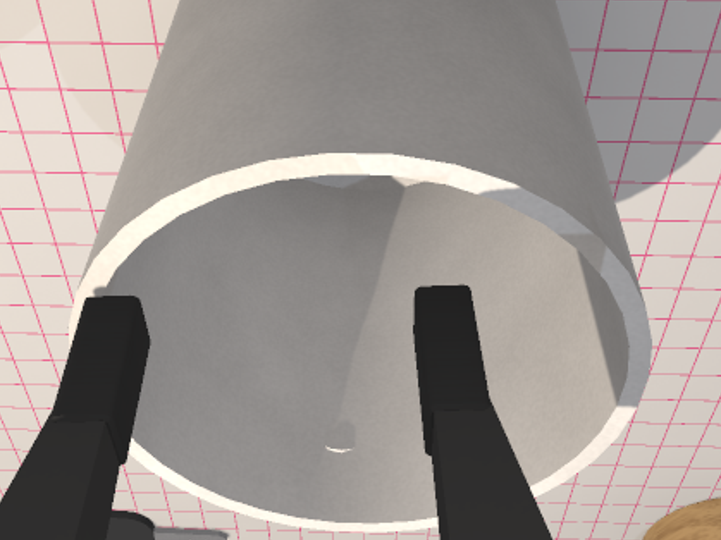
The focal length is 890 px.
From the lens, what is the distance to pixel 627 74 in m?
0.202

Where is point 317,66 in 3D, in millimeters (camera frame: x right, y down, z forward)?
(-6, -26, 114)

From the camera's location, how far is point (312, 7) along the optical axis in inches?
4.97

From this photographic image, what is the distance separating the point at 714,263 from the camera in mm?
242

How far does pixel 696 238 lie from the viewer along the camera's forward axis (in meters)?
0.236

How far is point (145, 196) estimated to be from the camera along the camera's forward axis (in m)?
0.110

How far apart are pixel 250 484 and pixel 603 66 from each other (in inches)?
4.73

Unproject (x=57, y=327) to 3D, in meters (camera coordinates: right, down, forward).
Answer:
(-0.091, 0.017, 0.265)

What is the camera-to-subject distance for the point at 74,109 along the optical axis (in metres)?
0.211

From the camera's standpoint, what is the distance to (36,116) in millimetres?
213

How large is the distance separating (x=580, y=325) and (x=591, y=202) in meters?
0.041

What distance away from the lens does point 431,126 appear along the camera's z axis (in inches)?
4.15
